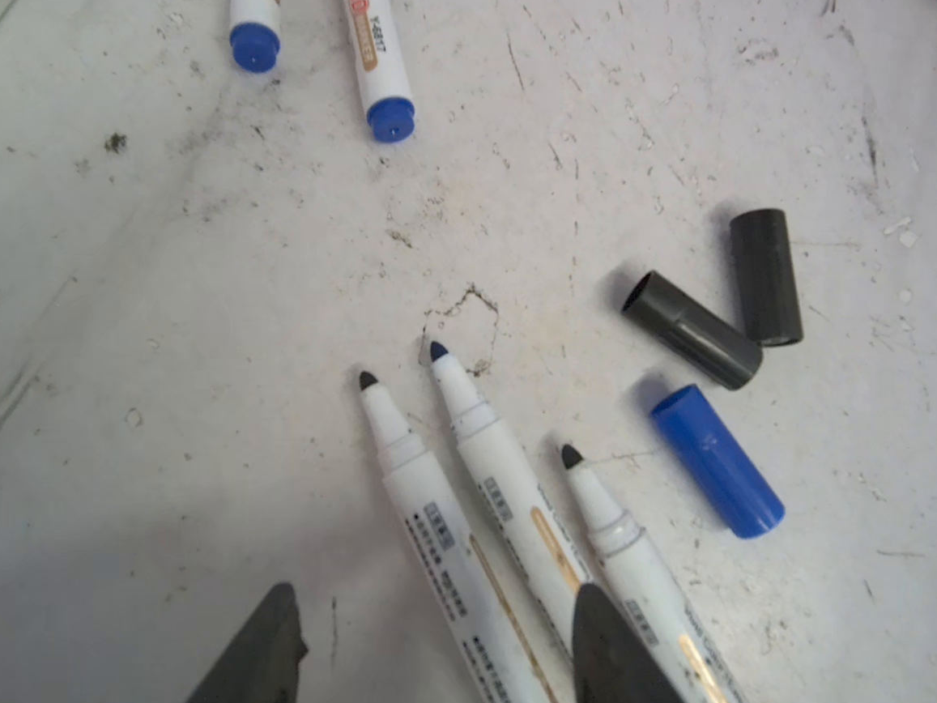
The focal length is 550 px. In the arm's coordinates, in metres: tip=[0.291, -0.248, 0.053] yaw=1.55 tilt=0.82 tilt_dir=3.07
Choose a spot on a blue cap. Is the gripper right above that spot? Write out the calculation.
Blue cap: pixel (712, 457)
Spot straight below the gripper: (429, 600)
Gap right in the picture: about 0.067 m
Gap up in the picture: about 0.028 m
Picture right, in the arm's axes = (cos(yaw), sin(yaw)) = (cos(1.55), sin(1.55)) = (0.021, 1.000)
Picture up, in the arm's axes = (-sin(yaw), cos(yaw)) = (-1.000, 0.021)
Move = gap right * picture right + gap up * picture up = 0.067 * (0.021, 1.000) + 0.028 * (-1.000, 0.021) = (-0.027, 0.068) m
New position = tip + move = (0.291, -0.248) + (-0.027, 0.068) = (0.264, -0.180) m
Length of the move = sqrt((-0.027)^2 + 0.068^2) = 0.073 m
Lined up (within 0.02 m)? 0.073 >= 0.02, so no
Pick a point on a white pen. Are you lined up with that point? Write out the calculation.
White pen: pixel (496, 652)
Spot straight below the gripper: (429, 600)
Gap right in the picture: about 0.014 m
Gap up in the picture: about -0.011 m
Picture right, in the arm's axes = (cos(yaw), sin(yaw)) = (cos(1.55), sin(1.55)) = (0.021, 1.000)
Picture up, in the arm's axes = (-sin(yaw), cos(yaw)) = (-1.000, 0.021)
Move = gap right * picture right + gap up * picture up = 0.014 * (0.021, 1.000) + (-0.011) * (-1.000, 0.021) = (0.011, 0.014) m
New position = tip + move = (0.291, -0.248) + (0.011, 0.014) = (0.302, -0.234) m
Length of the move = sqrt(0.011^2 + 0.014^2) = 0.018 m
Lined up (within 0.02 m)? 0.018 < 0.02, so yes
